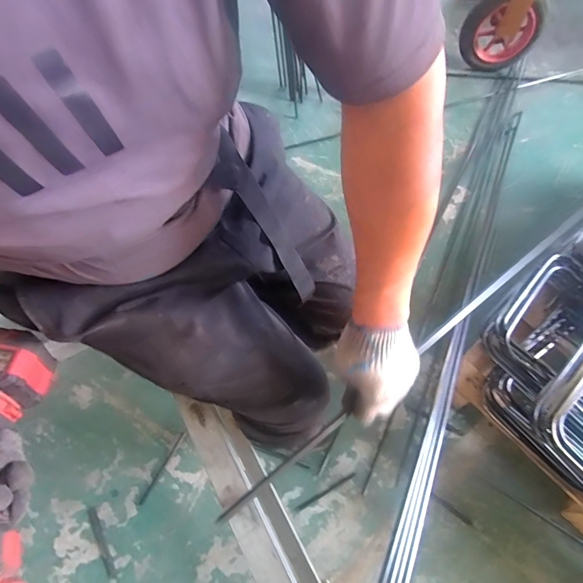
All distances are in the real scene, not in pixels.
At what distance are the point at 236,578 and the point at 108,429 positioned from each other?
0.52 metres

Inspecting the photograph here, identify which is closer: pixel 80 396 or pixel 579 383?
pixel 579 383

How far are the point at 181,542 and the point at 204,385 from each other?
0.72 m

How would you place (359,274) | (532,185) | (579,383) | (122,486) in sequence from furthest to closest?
(532,185) → (122,486) → (579,383) → (359,274)

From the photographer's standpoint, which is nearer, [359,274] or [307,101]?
[359,274]

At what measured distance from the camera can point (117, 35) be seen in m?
0.21

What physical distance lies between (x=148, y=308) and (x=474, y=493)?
96.5cm

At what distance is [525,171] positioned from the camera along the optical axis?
56.55 inches

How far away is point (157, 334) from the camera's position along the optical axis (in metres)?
0.45

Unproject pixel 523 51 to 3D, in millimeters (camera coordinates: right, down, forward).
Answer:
(894, -910, 1477)

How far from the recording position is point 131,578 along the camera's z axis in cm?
89.6

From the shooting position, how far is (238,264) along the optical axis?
495 millimetres

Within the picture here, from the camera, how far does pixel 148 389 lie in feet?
3.61

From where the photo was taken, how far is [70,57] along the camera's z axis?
20.6cm

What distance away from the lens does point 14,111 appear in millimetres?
210

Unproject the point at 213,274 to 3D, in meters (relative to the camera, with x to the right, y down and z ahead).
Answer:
(-0.096, -0.018, 0.487)

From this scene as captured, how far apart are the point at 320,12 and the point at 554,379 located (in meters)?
0.90

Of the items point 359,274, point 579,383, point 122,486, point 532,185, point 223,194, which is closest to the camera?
point 359,274

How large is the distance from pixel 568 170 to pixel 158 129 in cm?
164.2

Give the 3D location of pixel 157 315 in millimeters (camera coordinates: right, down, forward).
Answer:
(-150, 31, 443)

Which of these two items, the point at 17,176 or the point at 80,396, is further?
the point at 80,396

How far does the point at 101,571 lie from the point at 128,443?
30.5 centimetres

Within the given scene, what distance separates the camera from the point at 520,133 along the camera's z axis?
1.46m
